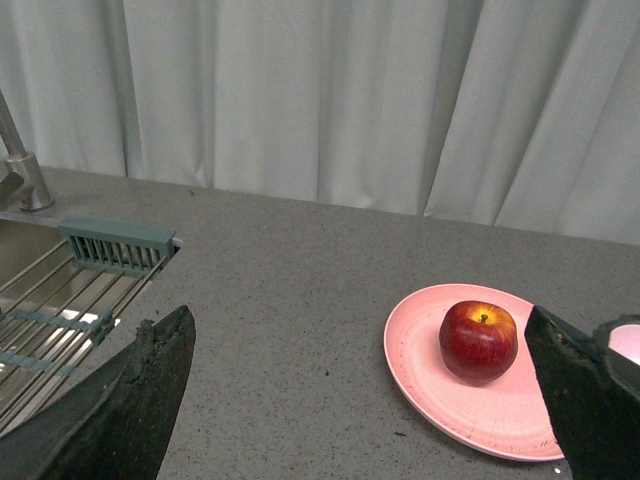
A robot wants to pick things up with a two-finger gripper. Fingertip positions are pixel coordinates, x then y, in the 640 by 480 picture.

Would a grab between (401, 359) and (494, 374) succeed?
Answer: No

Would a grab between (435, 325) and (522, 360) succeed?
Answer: Yes

